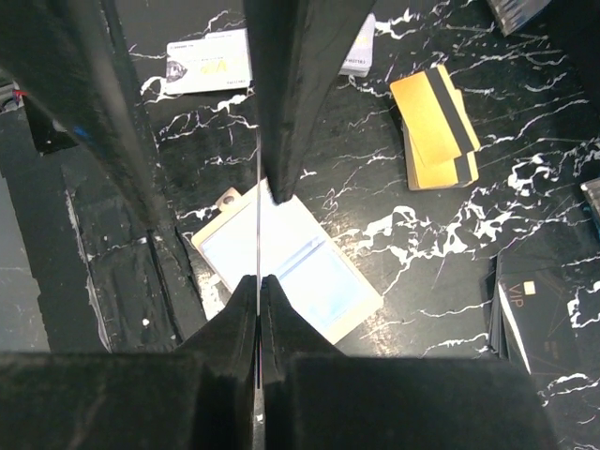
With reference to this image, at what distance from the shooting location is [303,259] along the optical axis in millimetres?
378

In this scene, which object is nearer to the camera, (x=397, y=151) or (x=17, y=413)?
(x=17, y=413)

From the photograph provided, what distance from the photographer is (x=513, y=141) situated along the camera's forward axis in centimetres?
40.3

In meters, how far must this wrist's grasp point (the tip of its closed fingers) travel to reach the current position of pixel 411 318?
0.269

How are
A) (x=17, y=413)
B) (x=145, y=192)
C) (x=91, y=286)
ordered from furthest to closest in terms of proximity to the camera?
(x=91, y=286)
(x=145, y=192)
(x=17, y=413)

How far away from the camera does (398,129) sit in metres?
0.400

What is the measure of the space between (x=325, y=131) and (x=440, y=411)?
380 millimetres

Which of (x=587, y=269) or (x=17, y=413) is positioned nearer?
(x=17, y=413)

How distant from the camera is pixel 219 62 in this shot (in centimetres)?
39.2

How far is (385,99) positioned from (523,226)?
0.175 m

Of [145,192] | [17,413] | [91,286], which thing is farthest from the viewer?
[91,286]

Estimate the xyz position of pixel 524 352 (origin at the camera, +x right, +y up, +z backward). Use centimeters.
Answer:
(19.3, -11.0, -36.5)

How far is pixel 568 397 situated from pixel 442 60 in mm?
331

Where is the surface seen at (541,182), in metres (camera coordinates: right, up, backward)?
(0.225, 0.040, -0.399)

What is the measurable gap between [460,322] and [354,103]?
8.95 inches

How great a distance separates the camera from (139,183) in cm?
10.6

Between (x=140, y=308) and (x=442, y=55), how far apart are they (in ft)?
1.253

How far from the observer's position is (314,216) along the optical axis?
38.8cm

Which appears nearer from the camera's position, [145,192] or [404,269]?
[145,192]

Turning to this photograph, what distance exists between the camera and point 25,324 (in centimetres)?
36.5

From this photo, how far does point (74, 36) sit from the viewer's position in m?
0.066

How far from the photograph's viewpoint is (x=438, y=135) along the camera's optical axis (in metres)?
0.380

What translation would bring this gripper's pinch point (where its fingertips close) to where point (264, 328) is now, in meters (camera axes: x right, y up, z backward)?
(0.007, -0.003, 0.056)

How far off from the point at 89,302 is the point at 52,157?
0.148 metres

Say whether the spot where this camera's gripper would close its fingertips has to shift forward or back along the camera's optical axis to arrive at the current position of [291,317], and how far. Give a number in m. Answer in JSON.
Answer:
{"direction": "back", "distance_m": 0.049}

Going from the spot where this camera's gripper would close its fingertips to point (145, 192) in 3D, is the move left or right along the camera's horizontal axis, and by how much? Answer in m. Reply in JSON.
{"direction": "left", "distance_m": 0.028}

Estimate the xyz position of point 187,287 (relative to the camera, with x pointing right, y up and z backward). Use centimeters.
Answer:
(-10.8, -6.0, -38.3)
